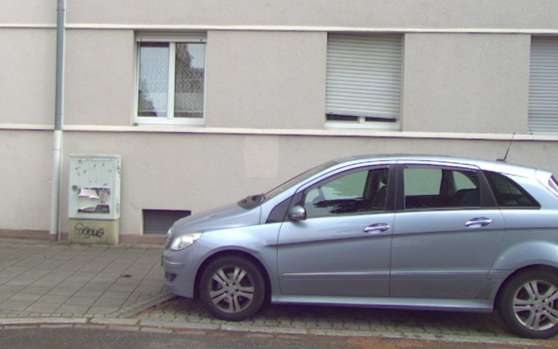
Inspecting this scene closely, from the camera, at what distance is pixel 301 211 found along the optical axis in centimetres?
567

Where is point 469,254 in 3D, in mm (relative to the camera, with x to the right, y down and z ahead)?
(1707, 698, 5776)

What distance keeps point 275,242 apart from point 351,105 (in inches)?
181

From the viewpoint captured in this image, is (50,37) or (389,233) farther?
(50,37)

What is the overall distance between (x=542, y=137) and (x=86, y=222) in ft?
23.4

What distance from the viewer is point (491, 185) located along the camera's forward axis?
232 inches

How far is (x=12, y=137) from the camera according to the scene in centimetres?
952

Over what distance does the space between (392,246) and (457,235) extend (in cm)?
59

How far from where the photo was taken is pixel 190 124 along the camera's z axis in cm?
983

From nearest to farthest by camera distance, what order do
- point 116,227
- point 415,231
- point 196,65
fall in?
point 415,231 < point 116,227 < point 196,65

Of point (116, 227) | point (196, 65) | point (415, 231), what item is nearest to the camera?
point (415, 231)

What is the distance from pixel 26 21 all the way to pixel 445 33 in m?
6.70

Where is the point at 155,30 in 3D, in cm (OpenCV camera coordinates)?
(-202, -226, 972)

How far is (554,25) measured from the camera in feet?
32.7

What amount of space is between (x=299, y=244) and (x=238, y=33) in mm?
4863

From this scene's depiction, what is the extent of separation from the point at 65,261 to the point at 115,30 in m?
3.78

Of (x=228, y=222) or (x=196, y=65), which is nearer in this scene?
(x=228, y=222)

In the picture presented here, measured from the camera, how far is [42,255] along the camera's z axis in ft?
26.7

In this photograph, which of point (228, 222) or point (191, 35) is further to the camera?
point (191, 35)

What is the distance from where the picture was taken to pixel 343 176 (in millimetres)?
5836

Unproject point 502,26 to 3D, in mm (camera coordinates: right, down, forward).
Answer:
(3402, -2200, 9812)

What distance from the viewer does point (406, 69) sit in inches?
386

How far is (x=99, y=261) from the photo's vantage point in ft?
26.0
